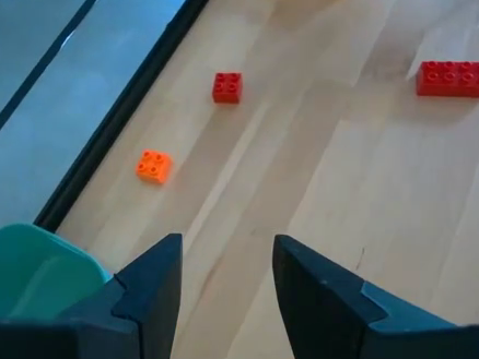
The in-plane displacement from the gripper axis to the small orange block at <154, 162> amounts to 5.9 cm to the left and 5.4 cm down.
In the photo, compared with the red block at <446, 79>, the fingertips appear lower.
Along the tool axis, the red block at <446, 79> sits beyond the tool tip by 30.0 cm.
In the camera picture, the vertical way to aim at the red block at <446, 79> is up.
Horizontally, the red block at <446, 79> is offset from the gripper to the right.
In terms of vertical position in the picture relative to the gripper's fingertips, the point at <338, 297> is further down.
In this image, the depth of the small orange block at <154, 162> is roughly 41.5 cm.
